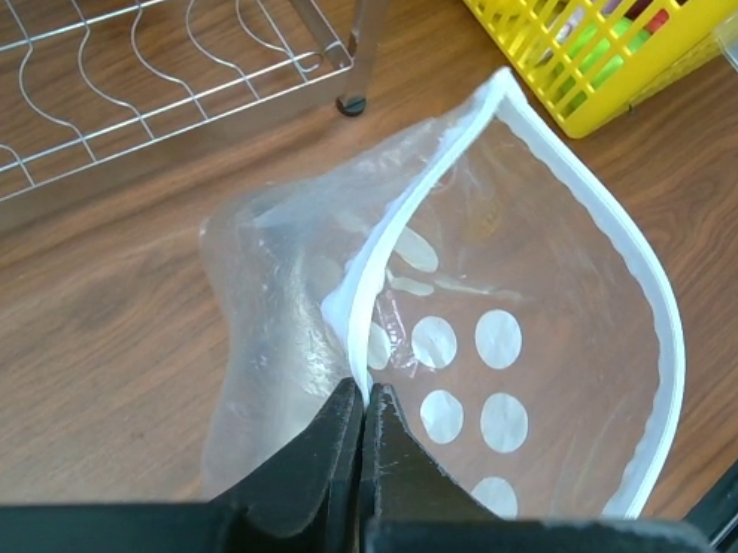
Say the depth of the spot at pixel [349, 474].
0.087 m
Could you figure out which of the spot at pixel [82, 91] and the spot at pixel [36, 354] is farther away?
the spot at pixel [82, 91]
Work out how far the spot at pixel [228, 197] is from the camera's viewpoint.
0.433 m
